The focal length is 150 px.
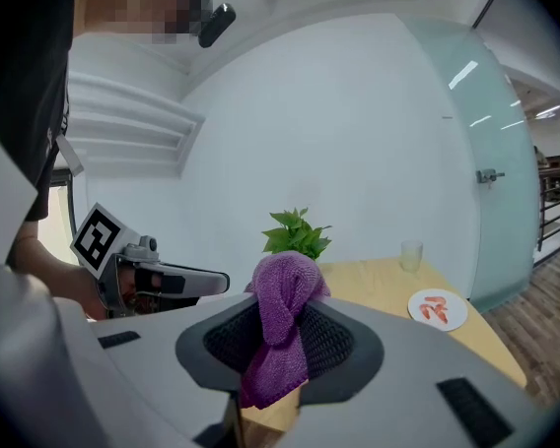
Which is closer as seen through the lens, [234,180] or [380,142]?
[380,142]

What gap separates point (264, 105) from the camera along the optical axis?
93.3 cm

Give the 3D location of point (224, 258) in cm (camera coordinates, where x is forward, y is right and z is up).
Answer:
(137.3, -53.8, -33.3)

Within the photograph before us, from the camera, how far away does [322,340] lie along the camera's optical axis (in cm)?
7.0

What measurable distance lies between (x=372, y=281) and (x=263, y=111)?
4.025ft

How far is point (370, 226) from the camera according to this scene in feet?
2.727

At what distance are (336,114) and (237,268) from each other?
4.741ft

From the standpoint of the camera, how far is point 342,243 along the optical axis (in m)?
0.917

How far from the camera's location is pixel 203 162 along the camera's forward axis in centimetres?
126.2

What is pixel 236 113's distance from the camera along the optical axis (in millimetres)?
1036

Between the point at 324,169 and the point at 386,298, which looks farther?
the point at 324,169

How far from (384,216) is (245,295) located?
3.139ft

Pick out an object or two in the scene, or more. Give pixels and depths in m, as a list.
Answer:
- cloth [284, 315]: 0.083 m

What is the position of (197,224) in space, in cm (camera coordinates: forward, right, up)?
(144.2, -85.6, -1.0)

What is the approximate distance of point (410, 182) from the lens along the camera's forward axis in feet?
2.246

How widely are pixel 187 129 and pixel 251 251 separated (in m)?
1.390

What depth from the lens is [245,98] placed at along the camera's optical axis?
0.977 m

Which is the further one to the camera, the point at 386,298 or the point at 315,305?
the point at 386,298
